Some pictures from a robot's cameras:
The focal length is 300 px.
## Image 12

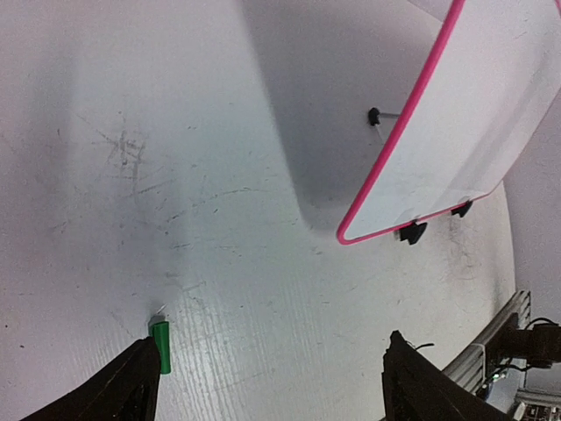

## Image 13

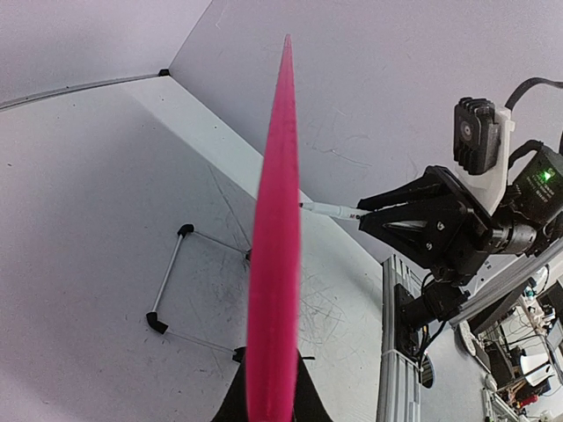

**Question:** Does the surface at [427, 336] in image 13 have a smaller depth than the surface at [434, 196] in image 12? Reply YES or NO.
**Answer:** NO

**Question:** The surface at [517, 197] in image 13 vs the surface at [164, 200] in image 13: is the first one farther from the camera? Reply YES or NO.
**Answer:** NO

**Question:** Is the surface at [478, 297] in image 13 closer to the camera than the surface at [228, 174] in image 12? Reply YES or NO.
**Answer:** NO

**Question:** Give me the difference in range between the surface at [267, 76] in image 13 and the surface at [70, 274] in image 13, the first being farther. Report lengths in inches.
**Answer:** 15 inches

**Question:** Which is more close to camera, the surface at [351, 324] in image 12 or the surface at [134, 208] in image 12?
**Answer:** The surface at [134, 208] in image 12

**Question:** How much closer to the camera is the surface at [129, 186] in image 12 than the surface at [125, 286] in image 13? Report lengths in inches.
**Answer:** 3 inches

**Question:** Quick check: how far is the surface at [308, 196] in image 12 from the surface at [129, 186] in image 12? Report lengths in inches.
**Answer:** 6 inches

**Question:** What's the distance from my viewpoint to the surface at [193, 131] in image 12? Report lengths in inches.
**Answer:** 10 inches

